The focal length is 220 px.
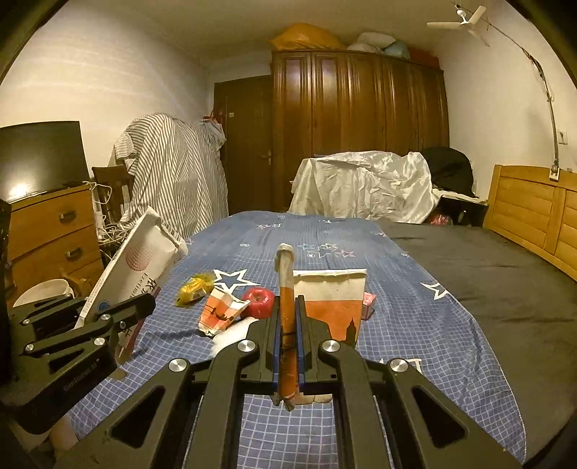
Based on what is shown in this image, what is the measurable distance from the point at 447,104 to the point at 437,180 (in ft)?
3.98

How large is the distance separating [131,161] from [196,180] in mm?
612

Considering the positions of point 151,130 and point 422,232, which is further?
point 151,130

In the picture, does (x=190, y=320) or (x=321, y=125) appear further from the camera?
(x=321, y=125)

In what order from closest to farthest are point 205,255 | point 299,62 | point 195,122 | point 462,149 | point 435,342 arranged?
point 435,342
point 205,255
point 462,149
point 299,62
point 195,122

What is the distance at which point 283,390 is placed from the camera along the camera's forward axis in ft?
0.29

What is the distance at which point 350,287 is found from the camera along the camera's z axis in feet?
0.43

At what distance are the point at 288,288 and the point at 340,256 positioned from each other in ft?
2.19

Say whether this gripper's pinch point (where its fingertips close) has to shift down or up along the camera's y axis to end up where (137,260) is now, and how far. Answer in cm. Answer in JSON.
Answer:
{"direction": "up", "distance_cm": 2.6}

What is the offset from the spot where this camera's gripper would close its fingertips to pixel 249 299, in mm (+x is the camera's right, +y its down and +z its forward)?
(-72, 58, 262)

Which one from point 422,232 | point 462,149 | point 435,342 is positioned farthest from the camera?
point 462,149

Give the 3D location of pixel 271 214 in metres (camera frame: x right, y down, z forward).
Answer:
(-0.104, -0.200, 1.335)

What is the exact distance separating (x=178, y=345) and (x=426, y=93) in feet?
9.10

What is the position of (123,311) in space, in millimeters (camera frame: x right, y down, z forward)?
(-110, 43, 114)

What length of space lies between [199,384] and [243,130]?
2.91 metres

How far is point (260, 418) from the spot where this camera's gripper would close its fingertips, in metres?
0.19

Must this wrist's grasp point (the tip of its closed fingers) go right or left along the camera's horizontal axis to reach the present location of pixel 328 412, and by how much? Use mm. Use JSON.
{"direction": "right", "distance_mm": 49}

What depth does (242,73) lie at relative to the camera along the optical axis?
221.1 cm

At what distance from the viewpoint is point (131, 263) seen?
13.6 cm

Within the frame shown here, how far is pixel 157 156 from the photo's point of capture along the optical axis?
4.163 feet

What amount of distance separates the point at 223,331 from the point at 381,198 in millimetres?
1485

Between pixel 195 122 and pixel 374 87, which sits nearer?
pixel 374 87

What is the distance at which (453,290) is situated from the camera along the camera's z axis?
500mm

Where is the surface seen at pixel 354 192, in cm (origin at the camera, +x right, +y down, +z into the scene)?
(48.4, -40.1, 154.6)

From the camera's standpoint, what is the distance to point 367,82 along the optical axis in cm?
167.8

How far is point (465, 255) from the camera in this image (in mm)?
733

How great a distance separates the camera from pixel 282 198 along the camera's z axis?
217.2 cm
